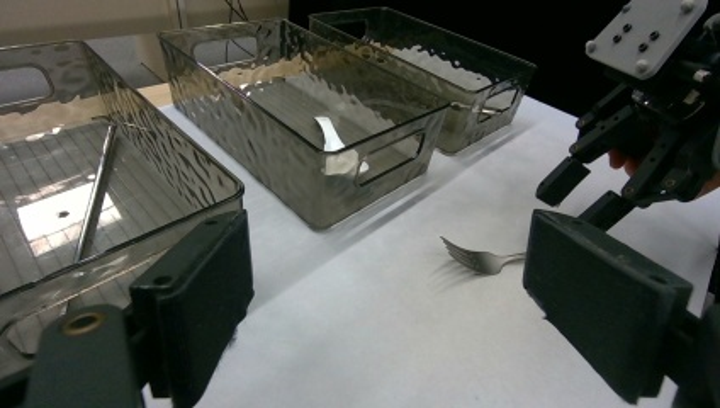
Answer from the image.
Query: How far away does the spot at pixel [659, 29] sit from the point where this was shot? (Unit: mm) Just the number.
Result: 205
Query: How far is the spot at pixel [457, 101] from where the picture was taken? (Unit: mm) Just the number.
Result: 370
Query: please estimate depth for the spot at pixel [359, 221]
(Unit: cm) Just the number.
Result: 31.1
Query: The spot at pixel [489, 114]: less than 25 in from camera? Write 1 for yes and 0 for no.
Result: 1
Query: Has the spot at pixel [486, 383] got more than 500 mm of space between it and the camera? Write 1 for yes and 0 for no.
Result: 0
